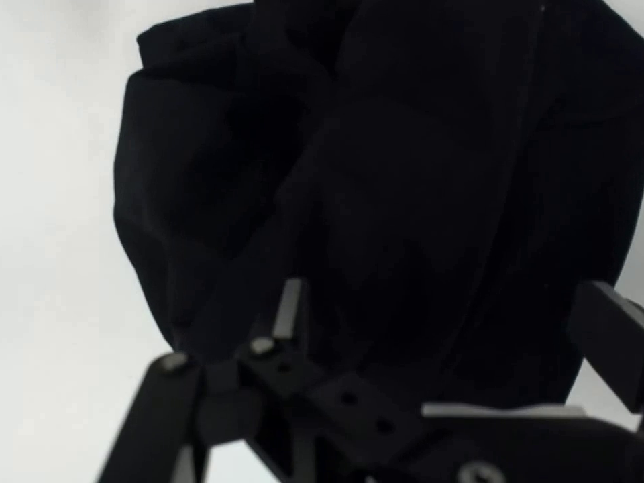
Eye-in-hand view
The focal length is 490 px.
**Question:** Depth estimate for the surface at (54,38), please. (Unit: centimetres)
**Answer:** 33.7 centimeters

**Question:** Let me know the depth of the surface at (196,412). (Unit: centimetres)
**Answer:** 10.0 centimeters

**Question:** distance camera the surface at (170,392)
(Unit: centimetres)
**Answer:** 10.1 centimeters

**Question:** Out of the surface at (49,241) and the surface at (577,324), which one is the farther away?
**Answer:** the surface at (49,241)

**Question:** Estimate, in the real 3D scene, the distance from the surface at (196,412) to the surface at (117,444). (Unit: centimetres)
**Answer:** 1.6 centimeters

